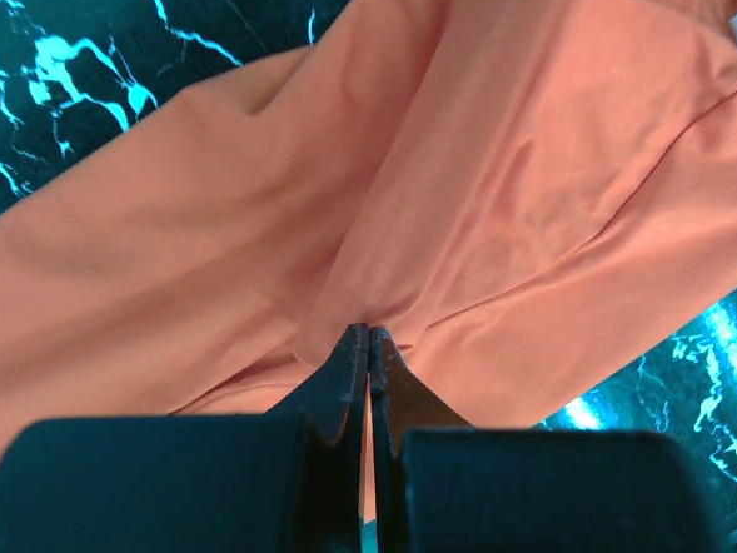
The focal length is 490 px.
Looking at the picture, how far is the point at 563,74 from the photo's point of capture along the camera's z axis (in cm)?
17.8

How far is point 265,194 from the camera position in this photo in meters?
0.191

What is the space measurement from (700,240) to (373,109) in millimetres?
151

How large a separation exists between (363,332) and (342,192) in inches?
2.86

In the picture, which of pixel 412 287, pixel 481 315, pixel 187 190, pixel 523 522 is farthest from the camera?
pixel 481 315

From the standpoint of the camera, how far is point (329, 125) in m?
0.186

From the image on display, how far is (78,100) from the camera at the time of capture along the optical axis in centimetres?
18.2

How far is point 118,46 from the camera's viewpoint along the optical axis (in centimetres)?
17.8

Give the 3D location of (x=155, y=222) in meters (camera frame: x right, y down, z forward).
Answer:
(-0.082, -0.021, 0.190)

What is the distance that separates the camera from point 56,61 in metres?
0.178

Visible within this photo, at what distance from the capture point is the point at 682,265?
210 mm

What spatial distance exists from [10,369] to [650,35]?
28.1 centimetres

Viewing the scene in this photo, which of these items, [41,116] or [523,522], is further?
[41,116]

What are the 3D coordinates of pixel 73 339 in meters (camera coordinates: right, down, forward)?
(-0.119, 0.025, 0.196)

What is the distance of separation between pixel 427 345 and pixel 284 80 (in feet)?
0.396

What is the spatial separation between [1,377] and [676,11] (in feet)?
0.972

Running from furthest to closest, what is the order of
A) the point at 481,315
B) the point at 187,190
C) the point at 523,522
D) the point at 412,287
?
1. the point at 481,315
2. the point at 187,190
3. the point at 412,287
4. the point at 523,522

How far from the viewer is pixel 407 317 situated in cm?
17.0

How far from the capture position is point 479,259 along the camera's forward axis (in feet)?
0.650

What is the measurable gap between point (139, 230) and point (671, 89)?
0.215 meters

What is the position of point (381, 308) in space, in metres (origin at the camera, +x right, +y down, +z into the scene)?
(0.004, 0.011, 0.163)

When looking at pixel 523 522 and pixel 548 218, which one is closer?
pixel 523 522
